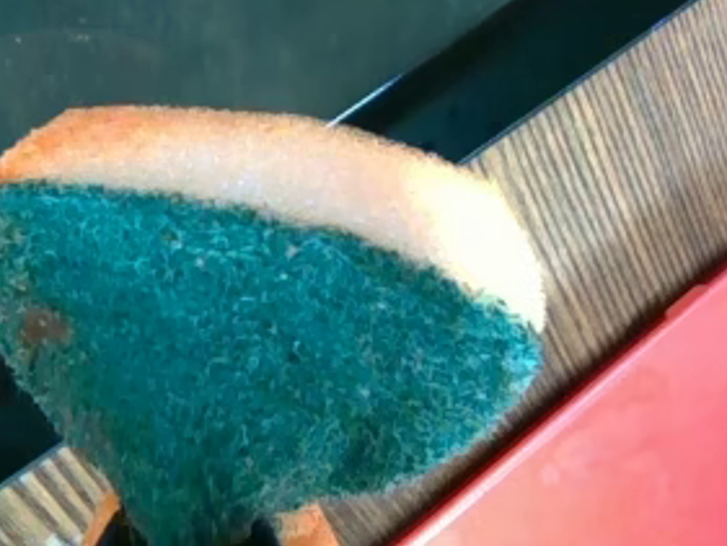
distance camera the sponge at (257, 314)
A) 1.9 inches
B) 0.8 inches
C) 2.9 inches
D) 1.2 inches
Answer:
C
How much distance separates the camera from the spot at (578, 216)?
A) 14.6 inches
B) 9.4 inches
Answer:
B
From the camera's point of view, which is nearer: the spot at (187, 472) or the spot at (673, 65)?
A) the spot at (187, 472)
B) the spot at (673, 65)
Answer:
A
